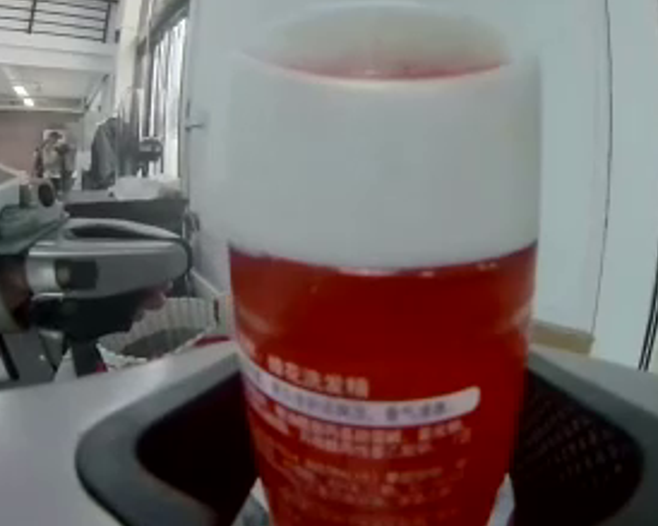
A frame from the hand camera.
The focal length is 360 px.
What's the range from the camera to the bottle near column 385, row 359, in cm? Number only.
7.0
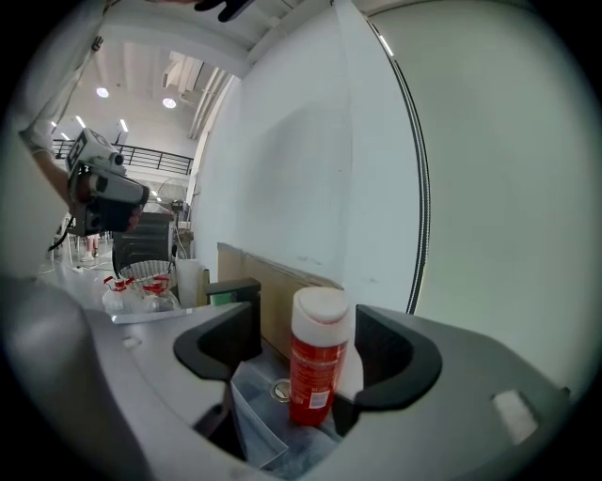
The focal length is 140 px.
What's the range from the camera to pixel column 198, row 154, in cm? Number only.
420.0
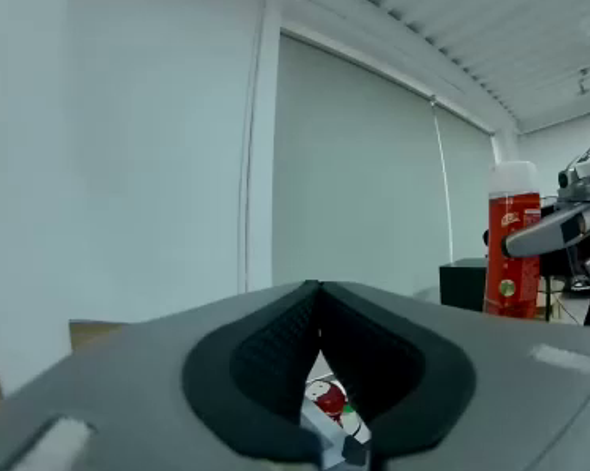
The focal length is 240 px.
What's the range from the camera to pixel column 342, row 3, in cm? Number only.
108.6
